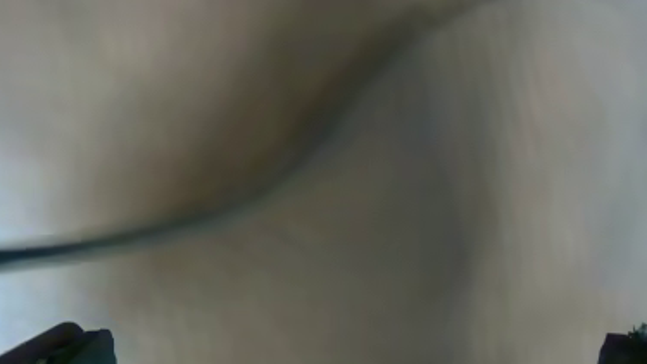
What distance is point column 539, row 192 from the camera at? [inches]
~10.5 inches.
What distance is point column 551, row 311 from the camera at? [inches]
~10.8 inches.
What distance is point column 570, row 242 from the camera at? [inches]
~11.0 inches.
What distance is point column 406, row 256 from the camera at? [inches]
~9.1 inches.
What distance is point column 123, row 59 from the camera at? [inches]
~7.0 inches.
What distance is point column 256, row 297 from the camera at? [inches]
~8.0 inches.
